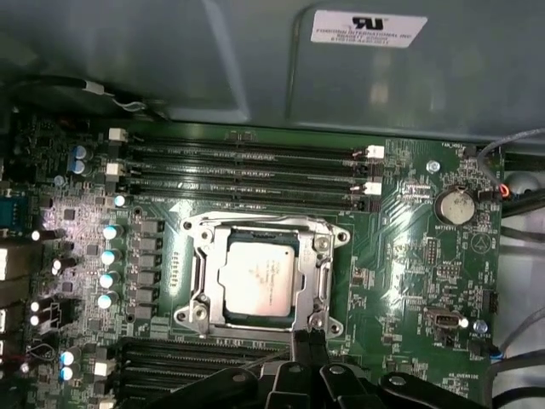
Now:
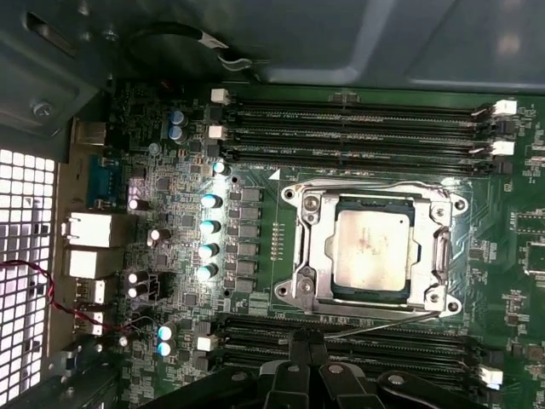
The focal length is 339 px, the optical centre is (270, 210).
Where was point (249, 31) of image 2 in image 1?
[132, 82]
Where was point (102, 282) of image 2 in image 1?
[3, 311]
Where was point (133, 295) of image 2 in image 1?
[35, 322]
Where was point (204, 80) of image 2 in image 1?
[108, 116]
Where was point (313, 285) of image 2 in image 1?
[207, 311]
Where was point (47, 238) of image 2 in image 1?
out of view
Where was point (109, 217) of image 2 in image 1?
[4, 250]
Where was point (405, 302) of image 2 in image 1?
[291, 326]
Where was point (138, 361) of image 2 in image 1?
[43, 385]
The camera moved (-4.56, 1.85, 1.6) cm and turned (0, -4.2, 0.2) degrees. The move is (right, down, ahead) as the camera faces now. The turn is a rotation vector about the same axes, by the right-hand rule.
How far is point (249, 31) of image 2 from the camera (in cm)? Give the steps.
Same point in image 1: (132, 82)
Lens distortion: small
Without the rotation = (132, 82) rotated by (0, 4.2, -0.2) degrees = (160, 86)
Shift in x = 160 − 249 = -89 px
Pixels from centre = 160 − 270 = -110 px
Depth = (focal length × move right − pixels from centre × move ahead) / shift = (339 × (-4.56) − (-110) × 1.6) / (-89) = (-1545.84 − (-176)) / (-89) = -1369.84 / (-89) = 15.4 cm
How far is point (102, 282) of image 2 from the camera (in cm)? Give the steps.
Same point in image 1: (3, 311)
Lens distortion: small
Without the rotation = (3, 311) rotated by (0, 4.2, -0.2) degrees = (41, 307)
Shift in x = 41 − 102 = -61 px
Pixels from centre = 41 − 270 = -229 px
Depth = (focal length × move right − pixels from centre × move ahead) / shift = (339 × (-4.56) − (-229) × 1.6) / (-61) = (-1545.84 − (-366.4)) / (-61) = -1179.44 / (-61) = 19.3 cm
